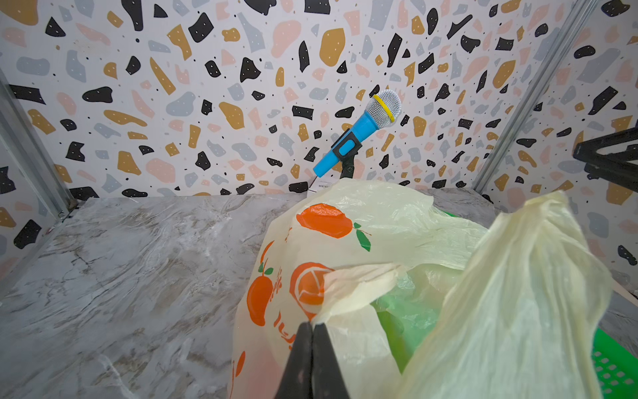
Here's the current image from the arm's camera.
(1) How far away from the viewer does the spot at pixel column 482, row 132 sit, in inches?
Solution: The spot at pixel column 482, row 132 sits about 27.6 inches away.
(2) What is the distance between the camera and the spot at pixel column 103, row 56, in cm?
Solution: Roughly 38.5 centimetres.
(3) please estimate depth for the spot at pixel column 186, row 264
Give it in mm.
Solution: The spot at pixel column 186, row 264 sits about 400 millimetres away.
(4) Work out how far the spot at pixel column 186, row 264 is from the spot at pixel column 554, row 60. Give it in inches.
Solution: roughly 39.7 inches
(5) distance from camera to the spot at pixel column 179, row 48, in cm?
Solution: Its depth is about 40.7 centimetres.
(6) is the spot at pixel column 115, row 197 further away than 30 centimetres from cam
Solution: Yes.
